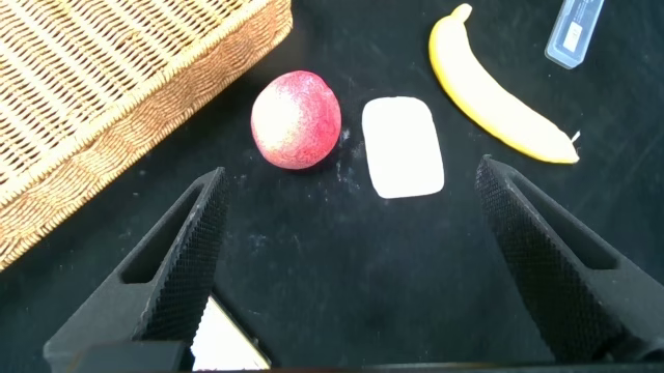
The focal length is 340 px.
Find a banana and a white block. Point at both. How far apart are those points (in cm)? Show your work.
Banana: pixel (496, 91), depth ≈ 28.9 cm
White block: pixel (404, 145), depth ≈ 28.5 cm
Offset in the image plane ≈ 9.4 cm
Depth offset = 28.9 − 28.5 = 0.4 cm
Distance = √(offset in the image plane² + depth offset²) = √(9.4² + 0.4²) = 9.4 cm
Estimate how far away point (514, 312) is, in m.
0.284
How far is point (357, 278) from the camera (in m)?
0.272
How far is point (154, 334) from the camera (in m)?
0.067
